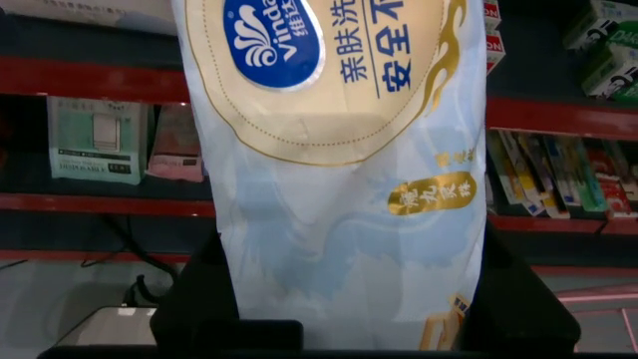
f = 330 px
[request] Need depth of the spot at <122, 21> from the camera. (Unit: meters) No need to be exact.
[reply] around 0.32 metres
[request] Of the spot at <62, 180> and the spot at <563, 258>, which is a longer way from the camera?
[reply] the spot at <563, 258>
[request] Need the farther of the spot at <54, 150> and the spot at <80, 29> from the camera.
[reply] the spot at <54, 150>
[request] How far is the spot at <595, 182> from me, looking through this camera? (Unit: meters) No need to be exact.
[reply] around 0.82 metres
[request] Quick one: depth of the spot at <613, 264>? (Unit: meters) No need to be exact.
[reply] around 1.15 metres
